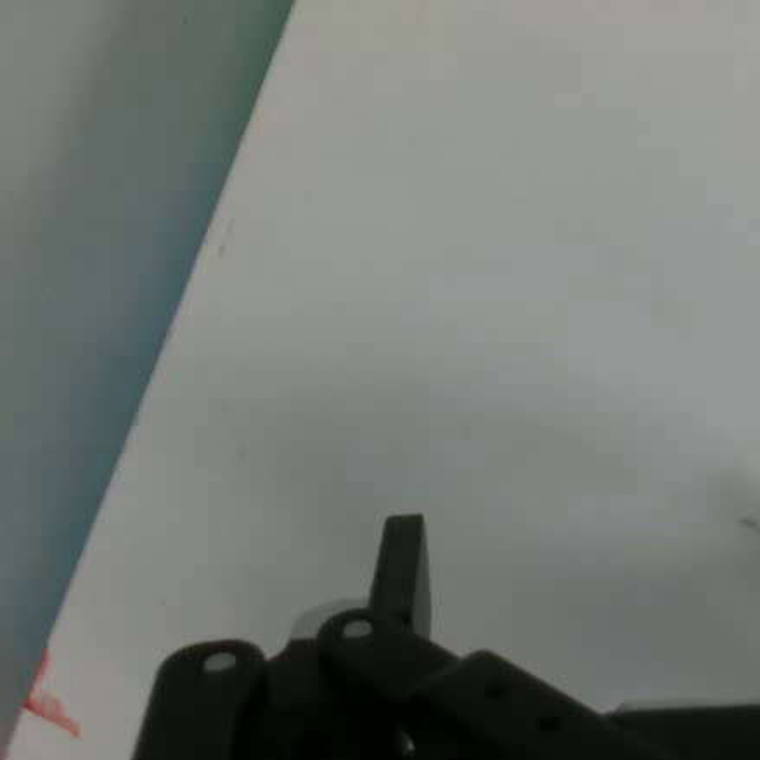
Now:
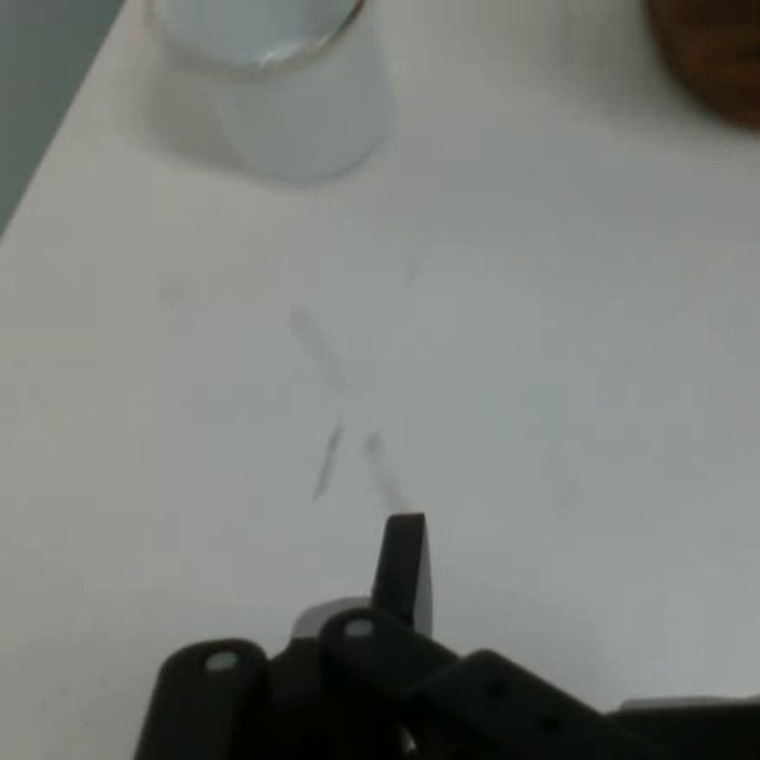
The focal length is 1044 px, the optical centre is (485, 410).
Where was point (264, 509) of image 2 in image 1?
out of view
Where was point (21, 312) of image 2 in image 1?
out of view
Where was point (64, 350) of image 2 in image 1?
out of view
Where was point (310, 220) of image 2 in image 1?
out of view
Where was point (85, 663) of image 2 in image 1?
out of view
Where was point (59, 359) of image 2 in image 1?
out of view
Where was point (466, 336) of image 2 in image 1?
out of view
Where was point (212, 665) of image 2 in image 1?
on the gripper
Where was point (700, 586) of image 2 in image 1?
out of view
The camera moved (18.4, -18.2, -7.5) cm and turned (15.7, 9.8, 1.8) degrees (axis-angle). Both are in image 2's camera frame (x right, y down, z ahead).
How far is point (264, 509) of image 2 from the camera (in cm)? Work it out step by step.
Match in image 1: out of view, so can't triangulate
Depth ≈ 40.2 cm
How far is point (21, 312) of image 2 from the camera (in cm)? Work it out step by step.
Match in image 1: out of view, so can't triangulate
Depth ≈ 44.4 cm
